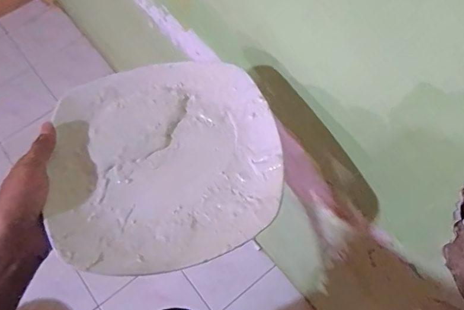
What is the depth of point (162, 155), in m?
0.408
